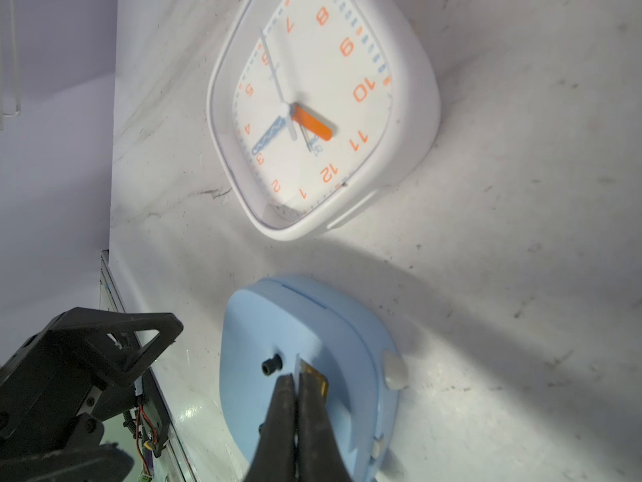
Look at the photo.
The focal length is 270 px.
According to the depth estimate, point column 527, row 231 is 0.10 metres from the camera.
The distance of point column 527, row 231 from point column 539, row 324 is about 0.03 metres.
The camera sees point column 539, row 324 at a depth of 0.10 metres.
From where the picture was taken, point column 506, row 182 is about 0.10 metres away.
